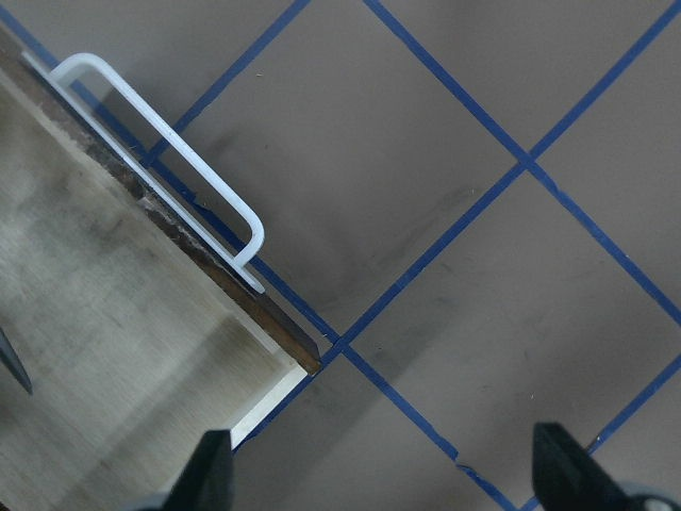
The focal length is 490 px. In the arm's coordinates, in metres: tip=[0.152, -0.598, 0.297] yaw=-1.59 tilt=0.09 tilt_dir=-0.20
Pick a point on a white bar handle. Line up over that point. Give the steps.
White bar handle: at (81, 63)
Going straight down, the gripper lands at: (353, 316)
Gap right in the image ≈ -0.168 m
Gap up in the image ≈ 0.179 m
Image right, in the arm's axes = (cos(yaw), sin(yaw)) = (cos(-1.59), sin(-1.59)) = (-0.019, -1.000)
Image up, in the arm's axes = (-sin(yaw), cos(yaw)) = (1.000, -0.019)
Move = gap right × image right + gap up × image up = -0.168 × (-0.019, -1.000) + 0.179 × (1.000, -0.019) = (0.182, 0.165) m
Target = tip + move = (0.152, -0.598) + (0.182, 0.165) = (0.334, -0.433) m
Distance to move = √(0.182² + 0.165²) = 0.246 m
Lined up before the move (within 0.02 m)? 0.246 ≥ 0.02, so no
